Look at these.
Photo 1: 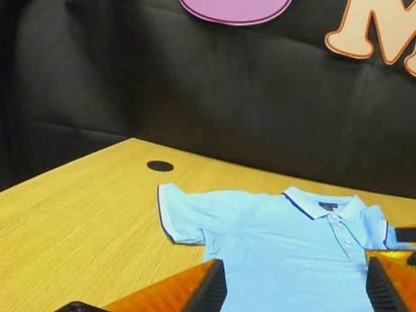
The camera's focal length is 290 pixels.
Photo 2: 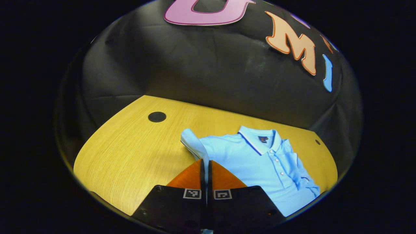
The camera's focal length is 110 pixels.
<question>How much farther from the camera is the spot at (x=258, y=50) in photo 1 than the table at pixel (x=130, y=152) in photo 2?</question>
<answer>41.8 centimeters</answer>
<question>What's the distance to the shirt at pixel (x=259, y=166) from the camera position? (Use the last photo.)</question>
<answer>around 20.7 centimeters</answer>
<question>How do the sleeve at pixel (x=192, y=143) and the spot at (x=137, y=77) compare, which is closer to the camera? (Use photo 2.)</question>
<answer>the sleeve at pixel (x=192, y=143)</answer>
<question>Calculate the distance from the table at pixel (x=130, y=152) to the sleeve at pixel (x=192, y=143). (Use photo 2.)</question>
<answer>around 13.7 centimeters</answer>
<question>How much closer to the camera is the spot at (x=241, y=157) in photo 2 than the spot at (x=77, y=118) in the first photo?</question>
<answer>45.9 centimeters</answer>
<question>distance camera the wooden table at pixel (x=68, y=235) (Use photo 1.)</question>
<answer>around 28.7 centimeters</answer>
